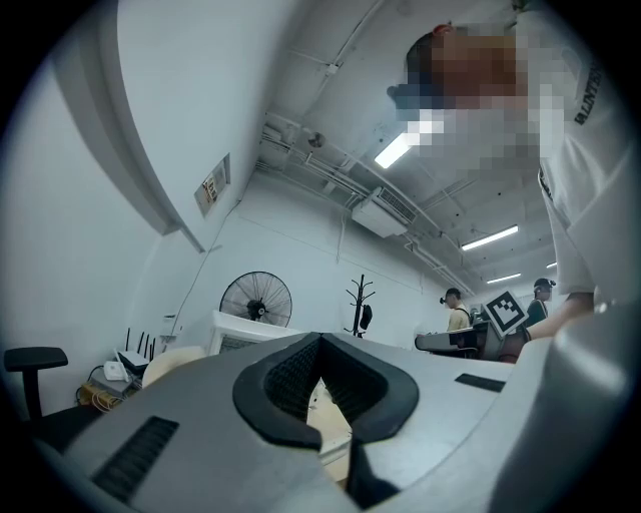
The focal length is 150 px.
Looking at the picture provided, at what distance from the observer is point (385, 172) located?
223.2 cm

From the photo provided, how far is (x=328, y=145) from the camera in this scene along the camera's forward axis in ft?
6.171

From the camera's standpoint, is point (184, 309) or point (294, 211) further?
point (294, 211)

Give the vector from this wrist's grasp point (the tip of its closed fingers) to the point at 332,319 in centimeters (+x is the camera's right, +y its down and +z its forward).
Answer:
(14.5, 90.7, 203.1)

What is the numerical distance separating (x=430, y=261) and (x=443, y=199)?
160.1cm

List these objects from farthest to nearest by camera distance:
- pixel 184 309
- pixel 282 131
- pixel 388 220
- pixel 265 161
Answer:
1. pixel 388 220
2. pixel 265 161
3. pixel 282 131
4. pixel 184 309

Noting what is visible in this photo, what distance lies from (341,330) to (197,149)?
2609 mm

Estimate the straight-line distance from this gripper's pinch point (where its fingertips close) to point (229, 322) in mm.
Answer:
441

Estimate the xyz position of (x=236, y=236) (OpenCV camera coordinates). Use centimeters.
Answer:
(-113.2, -23.7, 185.4)

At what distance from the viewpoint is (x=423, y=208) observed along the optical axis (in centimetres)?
257.1

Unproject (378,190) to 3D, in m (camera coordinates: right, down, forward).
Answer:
(0.896, -1.017, 2.217)

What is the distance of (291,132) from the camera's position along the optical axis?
1.673 meters

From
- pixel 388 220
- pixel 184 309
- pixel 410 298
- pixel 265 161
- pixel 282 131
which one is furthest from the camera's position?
pixel 410 298

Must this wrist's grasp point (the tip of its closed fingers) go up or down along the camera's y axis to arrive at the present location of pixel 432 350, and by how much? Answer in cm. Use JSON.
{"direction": "down", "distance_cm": 11.3}

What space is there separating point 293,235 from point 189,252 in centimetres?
138.9

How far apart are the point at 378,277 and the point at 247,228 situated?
2371 mm

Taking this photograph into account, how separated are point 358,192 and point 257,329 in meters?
2.523

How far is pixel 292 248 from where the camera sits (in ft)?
7.186

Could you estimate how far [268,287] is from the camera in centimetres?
153.0

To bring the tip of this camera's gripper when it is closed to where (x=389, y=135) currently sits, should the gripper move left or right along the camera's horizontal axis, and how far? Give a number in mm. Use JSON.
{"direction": "right", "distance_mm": 852}

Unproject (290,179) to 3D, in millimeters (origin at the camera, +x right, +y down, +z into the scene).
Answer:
(-521, -1271, 2380)

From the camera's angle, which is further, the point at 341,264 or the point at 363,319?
the point at 341,264

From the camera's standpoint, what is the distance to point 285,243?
216.4 cm

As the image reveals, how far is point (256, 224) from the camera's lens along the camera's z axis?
2.037m

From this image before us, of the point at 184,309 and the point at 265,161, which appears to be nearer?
the point at 184,309

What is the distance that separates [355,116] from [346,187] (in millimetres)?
1126

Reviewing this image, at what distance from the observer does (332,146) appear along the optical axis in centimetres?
188.7
